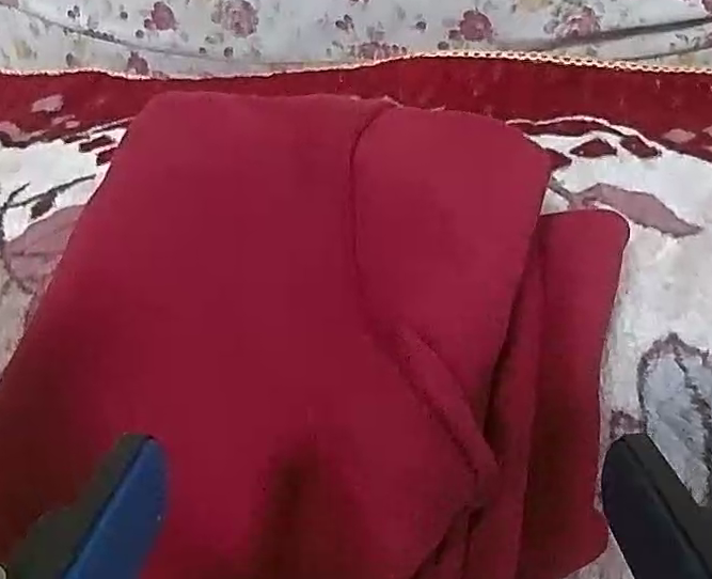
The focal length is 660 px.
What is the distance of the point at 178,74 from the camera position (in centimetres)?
53.1

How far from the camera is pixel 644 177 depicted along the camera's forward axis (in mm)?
320

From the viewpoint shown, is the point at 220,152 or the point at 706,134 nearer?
the point at 220,152

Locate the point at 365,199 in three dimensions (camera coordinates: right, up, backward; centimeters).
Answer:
(0.3, 2.9, -21.2)

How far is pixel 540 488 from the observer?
171mm

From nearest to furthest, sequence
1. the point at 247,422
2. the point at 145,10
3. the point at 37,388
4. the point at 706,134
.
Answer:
1. the point at 247,422
2. the point at 37,388
3. the point at 706,134
4. the point at 145,10

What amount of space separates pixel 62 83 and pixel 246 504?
0.505m

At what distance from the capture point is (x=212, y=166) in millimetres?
244

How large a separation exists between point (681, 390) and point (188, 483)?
0.568ft

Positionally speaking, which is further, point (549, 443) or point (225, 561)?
point (549, 443)

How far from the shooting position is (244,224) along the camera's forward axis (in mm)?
218

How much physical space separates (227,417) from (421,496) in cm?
5.9

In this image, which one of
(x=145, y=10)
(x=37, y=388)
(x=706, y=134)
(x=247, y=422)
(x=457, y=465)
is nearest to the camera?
(x=457, y=465)

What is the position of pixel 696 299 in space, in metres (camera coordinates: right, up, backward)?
(0.142, -0.005, -0.250)

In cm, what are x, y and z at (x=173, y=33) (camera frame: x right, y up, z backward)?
(-15.5, 21.5, -51.3)

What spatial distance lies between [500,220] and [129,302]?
124 mm

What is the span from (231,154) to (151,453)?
0.159 metres

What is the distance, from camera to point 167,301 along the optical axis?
0.681 ft

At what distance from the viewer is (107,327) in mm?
210

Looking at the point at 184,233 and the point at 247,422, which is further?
the point at 184,233

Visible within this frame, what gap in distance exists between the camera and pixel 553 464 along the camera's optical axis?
173 millimetres

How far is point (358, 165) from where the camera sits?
22.5cm

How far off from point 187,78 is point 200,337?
15.64 inches
